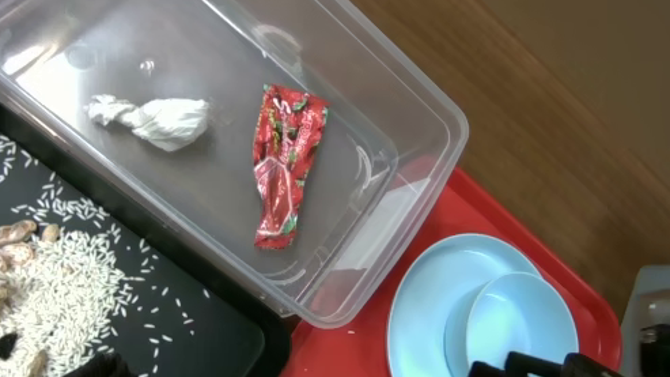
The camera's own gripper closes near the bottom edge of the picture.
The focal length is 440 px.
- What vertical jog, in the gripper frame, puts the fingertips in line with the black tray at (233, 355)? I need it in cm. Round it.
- 16 cm down
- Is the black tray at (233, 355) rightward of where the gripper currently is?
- no
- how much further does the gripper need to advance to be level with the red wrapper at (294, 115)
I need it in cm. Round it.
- ~29 cm
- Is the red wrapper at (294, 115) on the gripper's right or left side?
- left
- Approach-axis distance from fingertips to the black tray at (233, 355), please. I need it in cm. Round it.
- ~17 cm
